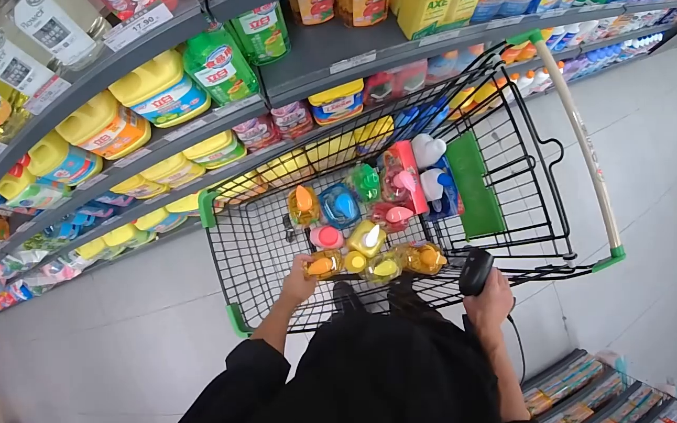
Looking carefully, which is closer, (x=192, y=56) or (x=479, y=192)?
(x=192, y=56)

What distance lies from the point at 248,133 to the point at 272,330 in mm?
514

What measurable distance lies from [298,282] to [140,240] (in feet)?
3.358

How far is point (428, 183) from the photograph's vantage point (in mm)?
852

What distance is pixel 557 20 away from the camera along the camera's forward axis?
64.7cm

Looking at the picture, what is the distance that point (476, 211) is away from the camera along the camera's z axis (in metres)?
0.780

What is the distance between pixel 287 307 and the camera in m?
0.613

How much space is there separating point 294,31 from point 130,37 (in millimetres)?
418

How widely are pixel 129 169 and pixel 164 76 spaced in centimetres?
33.7

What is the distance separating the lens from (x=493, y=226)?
0.733 meters

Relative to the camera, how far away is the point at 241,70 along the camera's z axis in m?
0.540

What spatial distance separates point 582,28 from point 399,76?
796mm

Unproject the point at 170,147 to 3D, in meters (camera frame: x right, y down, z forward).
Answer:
(-0.392, -0.134, 0.664)

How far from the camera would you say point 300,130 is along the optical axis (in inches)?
36.89

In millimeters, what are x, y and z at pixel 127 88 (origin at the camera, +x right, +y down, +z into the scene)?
(-390, -204, 462)

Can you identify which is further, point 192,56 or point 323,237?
point 323,237

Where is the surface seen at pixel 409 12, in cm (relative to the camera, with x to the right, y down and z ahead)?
(13.7, -40.3, 55.4)

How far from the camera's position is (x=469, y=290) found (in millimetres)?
561

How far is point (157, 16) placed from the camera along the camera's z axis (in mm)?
298

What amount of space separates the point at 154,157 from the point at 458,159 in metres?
0.769
